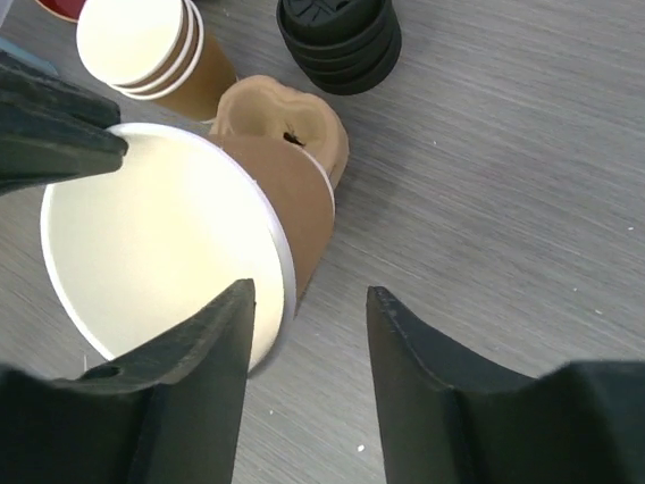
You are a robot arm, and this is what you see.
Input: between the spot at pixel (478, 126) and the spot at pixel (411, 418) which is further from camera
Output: the spot at pixel (478, 126)
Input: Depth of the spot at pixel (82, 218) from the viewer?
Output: around 15.2 centimetres
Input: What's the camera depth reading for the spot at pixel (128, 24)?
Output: around 31.4 centimetres
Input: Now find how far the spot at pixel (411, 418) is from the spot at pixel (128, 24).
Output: around 33.6 centimetres
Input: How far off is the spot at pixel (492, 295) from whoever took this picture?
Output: around 34.0 centimetres
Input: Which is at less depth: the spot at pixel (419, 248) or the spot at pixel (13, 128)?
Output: the spot at pixel (13, 128)
